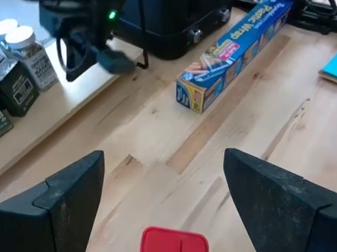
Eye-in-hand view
How much approach distance remains between the fingertips and the red tin seen at (x=174, y=239) (cm)? Round it. Return JSON. -> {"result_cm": 9}
Give me the in-plane correction for aiming the gripper at the red tin seen at (x=174, y=239). I need it in cm. Round it. Return JSON. Positive means right and up. -> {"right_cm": 3, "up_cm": -14}
